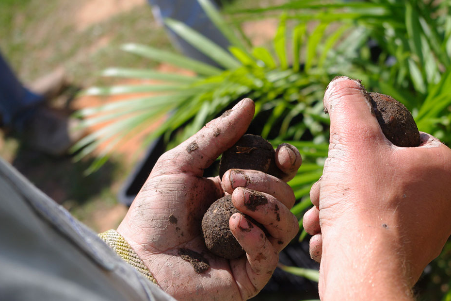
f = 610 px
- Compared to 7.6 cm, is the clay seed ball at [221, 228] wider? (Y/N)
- N
